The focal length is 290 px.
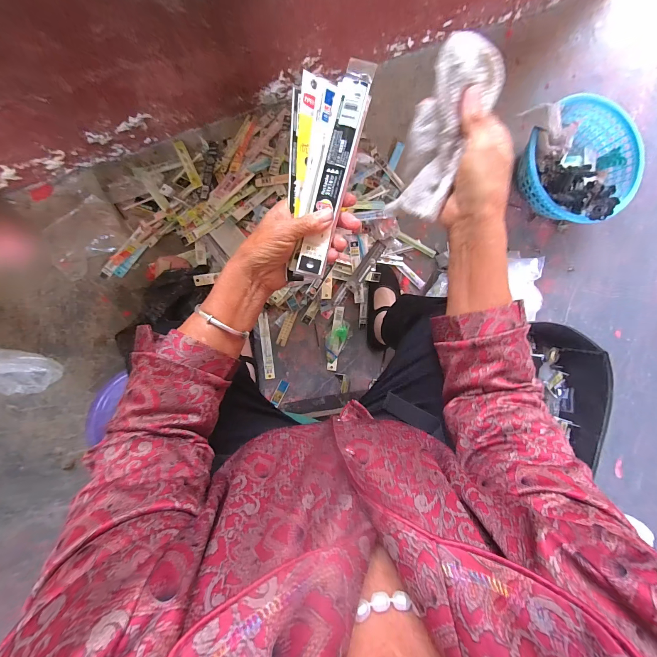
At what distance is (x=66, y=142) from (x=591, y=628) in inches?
41.53

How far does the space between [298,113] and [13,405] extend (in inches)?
37.56

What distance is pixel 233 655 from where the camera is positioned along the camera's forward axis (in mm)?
122

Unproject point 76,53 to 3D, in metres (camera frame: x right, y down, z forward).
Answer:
(-0.451, -0.492, 0.512)

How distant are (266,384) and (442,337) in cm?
55.3

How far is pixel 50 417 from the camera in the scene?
70.8cm

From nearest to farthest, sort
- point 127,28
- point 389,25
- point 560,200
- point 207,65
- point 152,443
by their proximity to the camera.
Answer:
point 152,443, point 127,28, point 207,65, point 389,25, point 560,200

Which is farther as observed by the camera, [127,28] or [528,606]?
[127,28]

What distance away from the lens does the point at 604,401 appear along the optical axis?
706 mm

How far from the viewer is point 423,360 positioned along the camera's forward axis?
0.407m

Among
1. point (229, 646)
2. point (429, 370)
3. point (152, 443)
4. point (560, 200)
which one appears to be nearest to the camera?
point (229, 646)

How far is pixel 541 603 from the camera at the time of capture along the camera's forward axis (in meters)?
0.130

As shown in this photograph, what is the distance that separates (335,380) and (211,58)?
2.563ft

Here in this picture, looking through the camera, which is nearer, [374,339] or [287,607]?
[287,607]

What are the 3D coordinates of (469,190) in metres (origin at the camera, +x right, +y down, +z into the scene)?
(0.126, -0.124, 0.257)

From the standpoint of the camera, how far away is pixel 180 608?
0.131 metres

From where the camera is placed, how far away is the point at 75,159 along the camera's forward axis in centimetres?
70.5

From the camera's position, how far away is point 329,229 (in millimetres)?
288

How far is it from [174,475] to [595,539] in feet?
0.955

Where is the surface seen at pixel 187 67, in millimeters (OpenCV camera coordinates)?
(-287, -529, 581)

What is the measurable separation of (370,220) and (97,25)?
0.620 metres

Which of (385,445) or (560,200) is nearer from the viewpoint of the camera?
(385,445)

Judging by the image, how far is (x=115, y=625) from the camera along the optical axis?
0.118 meters
